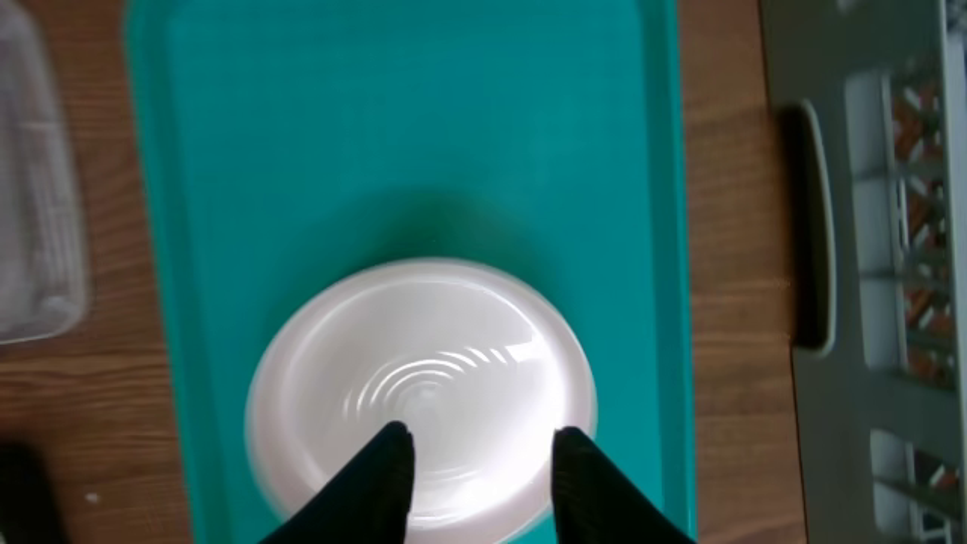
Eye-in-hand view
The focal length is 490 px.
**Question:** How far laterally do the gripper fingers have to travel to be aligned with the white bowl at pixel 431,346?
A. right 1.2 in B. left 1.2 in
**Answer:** B. left 1.2 in

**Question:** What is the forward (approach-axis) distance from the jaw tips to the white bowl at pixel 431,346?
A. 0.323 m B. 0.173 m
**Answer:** B. 0.173 m

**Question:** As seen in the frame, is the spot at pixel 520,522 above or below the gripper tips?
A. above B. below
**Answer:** B. below

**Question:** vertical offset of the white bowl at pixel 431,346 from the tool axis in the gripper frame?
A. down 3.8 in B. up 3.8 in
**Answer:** A. down 3.8 in

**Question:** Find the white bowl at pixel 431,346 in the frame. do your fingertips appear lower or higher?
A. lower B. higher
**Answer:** A. lower

